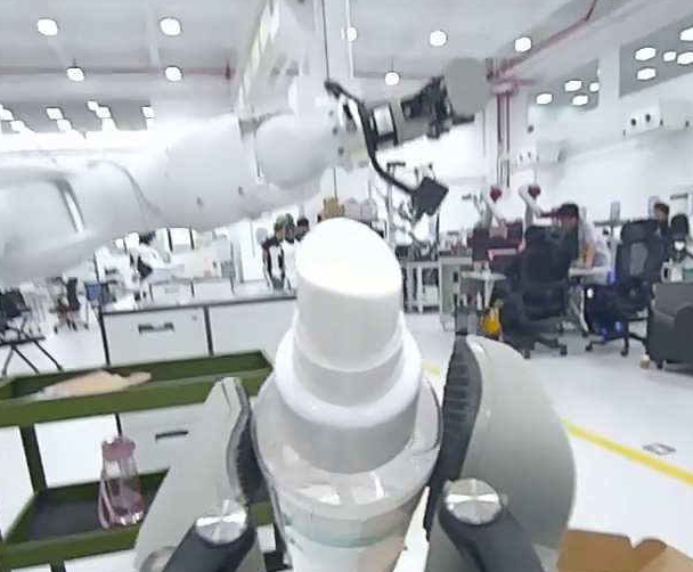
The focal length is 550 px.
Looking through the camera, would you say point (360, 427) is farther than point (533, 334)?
No

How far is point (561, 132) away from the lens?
262.09 inches

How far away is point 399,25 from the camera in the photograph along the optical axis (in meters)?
6.465

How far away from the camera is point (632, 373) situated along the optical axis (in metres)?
3.561

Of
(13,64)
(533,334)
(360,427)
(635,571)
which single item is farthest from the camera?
(13,64)

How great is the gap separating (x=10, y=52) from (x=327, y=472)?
8.057 metres

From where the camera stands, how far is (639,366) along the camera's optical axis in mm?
3717

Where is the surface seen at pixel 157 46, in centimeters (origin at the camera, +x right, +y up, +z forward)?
(-220.0, 273.8, 682.4)

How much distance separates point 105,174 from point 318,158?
0.229 m

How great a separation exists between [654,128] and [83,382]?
6.198 metres

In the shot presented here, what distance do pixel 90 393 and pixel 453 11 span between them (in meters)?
6.210

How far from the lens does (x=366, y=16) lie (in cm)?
625.5

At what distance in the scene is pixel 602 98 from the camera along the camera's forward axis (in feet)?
20.984

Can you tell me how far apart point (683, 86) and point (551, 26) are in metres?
1.716

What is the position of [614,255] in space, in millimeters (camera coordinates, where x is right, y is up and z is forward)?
(2105, 248, 4305)

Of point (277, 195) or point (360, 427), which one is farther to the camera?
point (277, 195)

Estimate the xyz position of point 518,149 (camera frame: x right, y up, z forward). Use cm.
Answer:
(198.7, 159.1, 665.8)

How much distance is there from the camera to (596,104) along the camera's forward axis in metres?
6.474

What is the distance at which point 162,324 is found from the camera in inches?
71.18

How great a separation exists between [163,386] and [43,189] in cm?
63.0

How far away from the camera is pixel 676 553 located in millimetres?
599

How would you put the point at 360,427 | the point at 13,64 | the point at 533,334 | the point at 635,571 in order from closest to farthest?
the point at 360,427 → the point at 635,571 → the point at 533,334 → the point at 13,64
